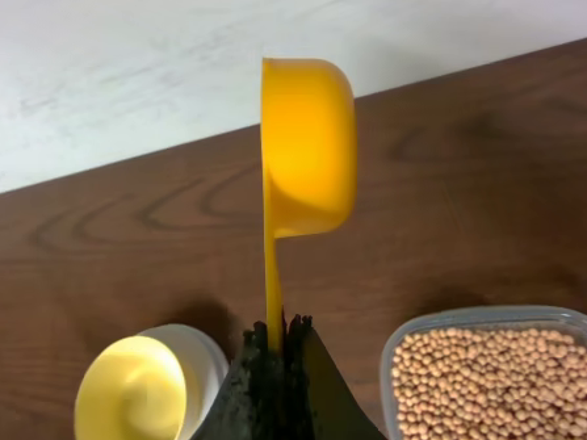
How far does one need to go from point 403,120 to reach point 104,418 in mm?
446

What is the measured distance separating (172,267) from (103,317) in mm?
110

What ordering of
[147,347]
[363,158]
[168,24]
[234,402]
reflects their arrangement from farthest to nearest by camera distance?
1. [363,158]
2. [168,24]
3. [147,347]
4. [234,402]

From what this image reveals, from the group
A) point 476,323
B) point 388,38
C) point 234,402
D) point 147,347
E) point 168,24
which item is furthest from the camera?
point 388,38

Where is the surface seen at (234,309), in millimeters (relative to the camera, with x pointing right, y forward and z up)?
(-66, 469, -98)

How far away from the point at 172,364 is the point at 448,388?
0.24 m

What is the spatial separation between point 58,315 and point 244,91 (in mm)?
380

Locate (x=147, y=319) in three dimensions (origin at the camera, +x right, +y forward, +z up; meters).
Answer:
(-0.174, 0.499, -0.119)

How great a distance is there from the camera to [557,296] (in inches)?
14.88

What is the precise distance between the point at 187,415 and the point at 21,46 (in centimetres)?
41.1

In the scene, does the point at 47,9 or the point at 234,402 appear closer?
the point at 234,402

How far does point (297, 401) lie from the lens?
0.234 feet

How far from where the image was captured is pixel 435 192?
45.2 centimetres

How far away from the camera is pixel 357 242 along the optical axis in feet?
1.50

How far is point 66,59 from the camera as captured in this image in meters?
0.45

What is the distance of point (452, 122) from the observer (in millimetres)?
479

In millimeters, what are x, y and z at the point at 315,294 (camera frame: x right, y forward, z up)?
(23, 447, -78)

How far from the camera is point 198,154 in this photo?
0.58 m

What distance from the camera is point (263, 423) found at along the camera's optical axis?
0.216 ft

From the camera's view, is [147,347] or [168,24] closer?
[147,347]

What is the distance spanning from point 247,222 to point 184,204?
0.330 ft

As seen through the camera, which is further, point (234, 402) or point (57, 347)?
point (57, 347)

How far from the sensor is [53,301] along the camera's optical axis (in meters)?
0.56
